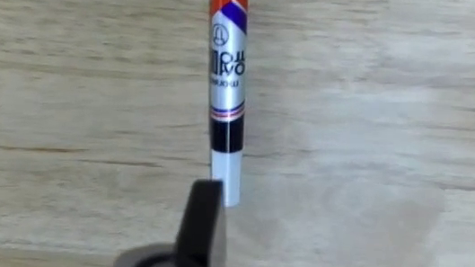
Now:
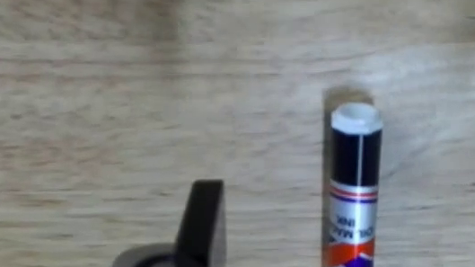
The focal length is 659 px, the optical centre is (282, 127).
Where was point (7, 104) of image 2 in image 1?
out of view
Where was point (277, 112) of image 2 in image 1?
out of view
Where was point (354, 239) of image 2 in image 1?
out of view
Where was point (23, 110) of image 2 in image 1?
out of view
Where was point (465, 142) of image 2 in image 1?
out of view
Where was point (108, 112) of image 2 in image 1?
out of view
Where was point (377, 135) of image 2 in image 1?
out of view
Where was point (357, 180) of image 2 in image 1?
out of view
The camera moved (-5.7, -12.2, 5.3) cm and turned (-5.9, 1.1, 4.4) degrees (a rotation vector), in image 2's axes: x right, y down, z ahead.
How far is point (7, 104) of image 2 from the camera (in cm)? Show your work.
In image 1: out of view, so can't triangulate
Estimated depth ≈ 20.3 cm
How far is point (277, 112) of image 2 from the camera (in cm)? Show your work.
In image 1: out of view, so can't triangulate
Estimated depth ≈ 21.0 cm
